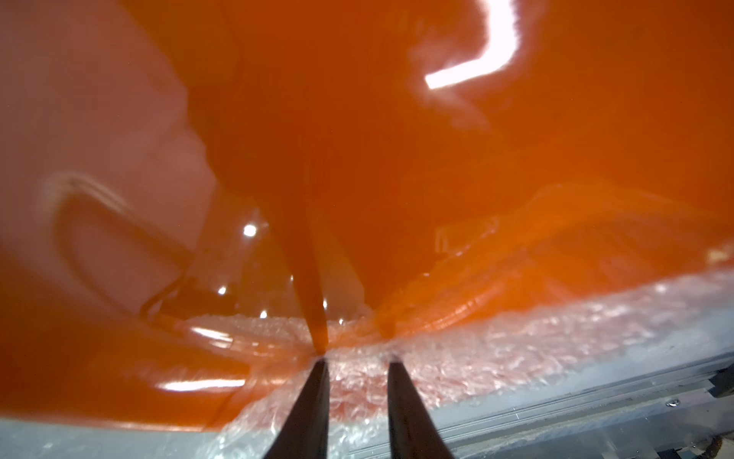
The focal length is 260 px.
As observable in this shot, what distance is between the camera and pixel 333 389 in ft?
0.400

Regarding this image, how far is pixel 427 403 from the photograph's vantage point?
0.433 ft

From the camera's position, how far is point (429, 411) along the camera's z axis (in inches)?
6.45

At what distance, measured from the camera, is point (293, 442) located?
0.195 ft

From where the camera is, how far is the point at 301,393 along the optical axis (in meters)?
0.075

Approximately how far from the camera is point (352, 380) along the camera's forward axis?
121mm

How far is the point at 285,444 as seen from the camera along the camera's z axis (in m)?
0.059

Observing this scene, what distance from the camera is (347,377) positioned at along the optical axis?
0.120m
